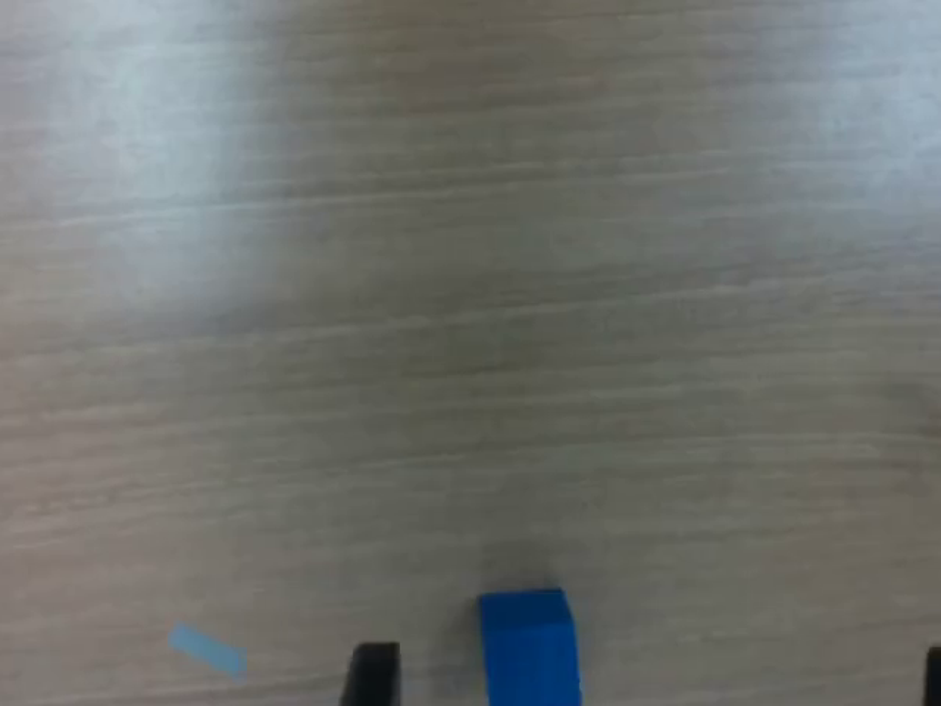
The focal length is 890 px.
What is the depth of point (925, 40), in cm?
25.8
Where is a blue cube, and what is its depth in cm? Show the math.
Pixel: (527, 628)
Edges: (484, 653), (575, 646)
Apparent size = √((575 − 484)² + (653 − 646)²) = 91 px
Physical size ≈ 2.5 cm
Distance = focal length × physical size ÷ apparent size = 890 × 2.5 ÷ 91 = 24.5 cm
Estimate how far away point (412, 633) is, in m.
0.271
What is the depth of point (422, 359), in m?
0.263
